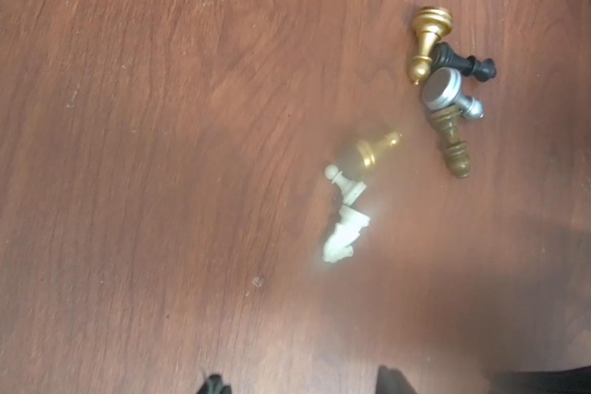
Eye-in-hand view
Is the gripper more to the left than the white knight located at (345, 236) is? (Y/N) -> Y
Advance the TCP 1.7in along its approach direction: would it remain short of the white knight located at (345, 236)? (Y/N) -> Y
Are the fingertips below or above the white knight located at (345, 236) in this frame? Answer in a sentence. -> In the frame, the fingertips are below the white knight located at (345, 236).
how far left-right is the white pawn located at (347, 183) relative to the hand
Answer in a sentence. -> Measured sideways from the fingers, the position of the white pawn located at (347, 183) is 2.2cm right.
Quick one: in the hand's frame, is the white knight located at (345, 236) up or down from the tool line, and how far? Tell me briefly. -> Move 2.6cm down.
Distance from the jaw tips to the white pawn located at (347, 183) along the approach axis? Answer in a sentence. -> The fingertips would come level with the white pawn located at (347, 183) after a forward move of 11.8cm.
